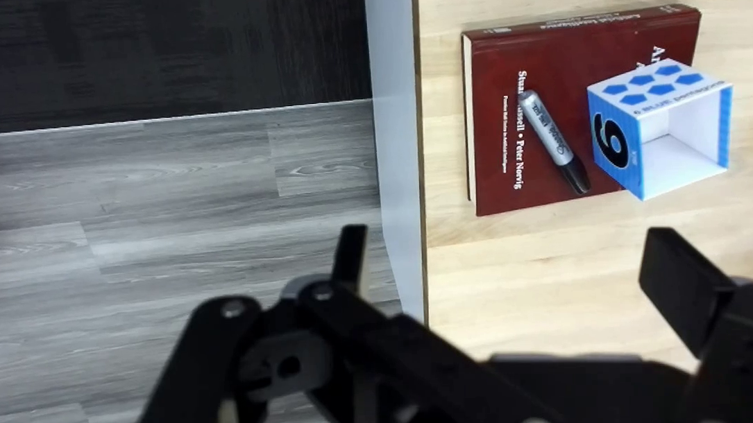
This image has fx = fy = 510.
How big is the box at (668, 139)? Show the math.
True span ~ 12.6 cm
Opposite edges: (643, 66), (684, 185)
Apparent span = sqrt((684 - 643)**2 + (185 - 66)**2) = 126 px
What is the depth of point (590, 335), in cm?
75.5
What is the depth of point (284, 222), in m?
1.555
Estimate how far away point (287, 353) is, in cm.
11.3
